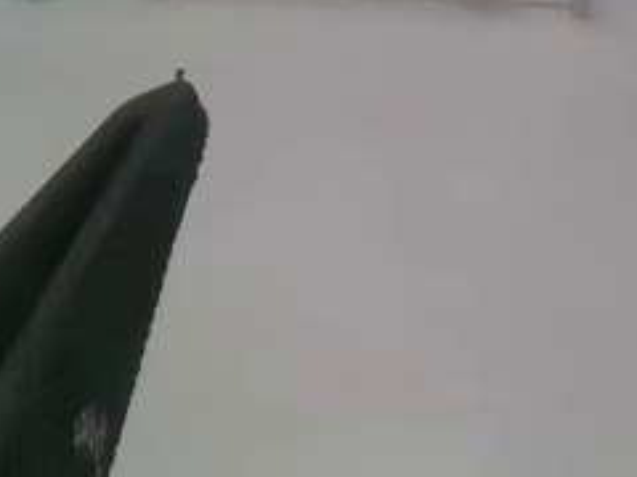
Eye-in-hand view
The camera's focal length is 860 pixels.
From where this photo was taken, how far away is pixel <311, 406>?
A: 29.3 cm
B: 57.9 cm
A: 29.3 cm
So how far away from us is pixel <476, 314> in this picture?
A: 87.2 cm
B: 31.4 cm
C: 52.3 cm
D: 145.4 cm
B: 31.4 cm
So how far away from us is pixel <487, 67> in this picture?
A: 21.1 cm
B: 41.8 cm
B: 41.8 cm
